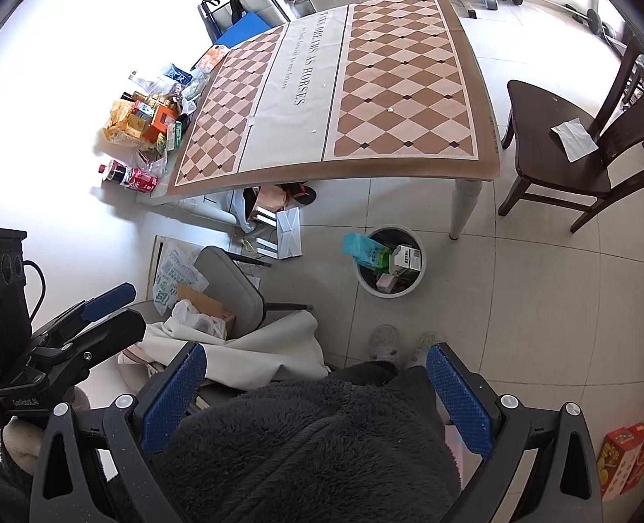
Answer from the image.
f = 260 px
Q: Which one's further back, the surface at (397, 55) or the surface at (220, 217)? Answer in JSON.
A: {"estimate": "surface at (220, 217)"}
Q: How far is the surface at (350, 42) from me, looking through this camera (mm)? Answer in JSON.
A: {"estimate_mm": 521}
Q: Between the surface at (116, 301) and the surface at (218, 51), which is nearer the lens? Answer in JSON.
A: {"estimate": "surface at (116, 301)"}
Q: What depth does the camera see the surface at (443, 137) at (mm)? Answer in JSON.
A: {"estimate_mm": 396}
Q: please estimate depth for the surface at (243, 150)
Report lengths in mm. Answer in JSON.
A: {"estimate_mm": 596}
